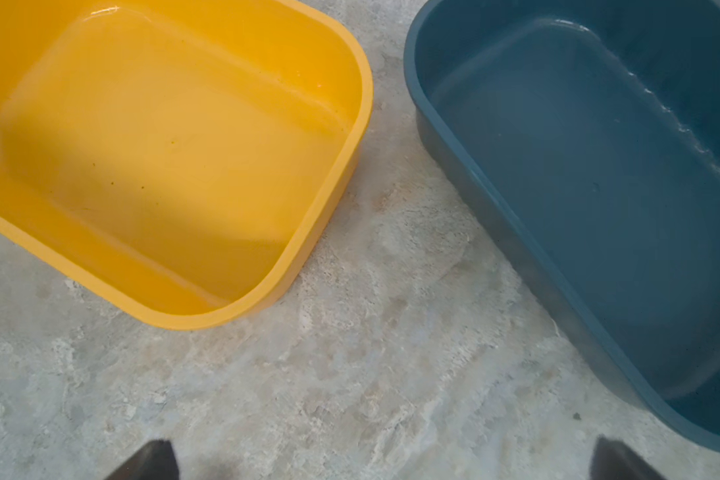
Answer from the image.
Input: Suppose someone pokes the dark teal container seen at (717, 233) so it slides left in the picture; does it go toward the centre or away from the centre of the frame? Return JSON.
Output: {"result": "toward the centre"}
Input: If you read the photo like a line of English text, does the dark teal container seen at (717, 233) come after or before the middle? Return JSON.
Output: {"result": "after"}
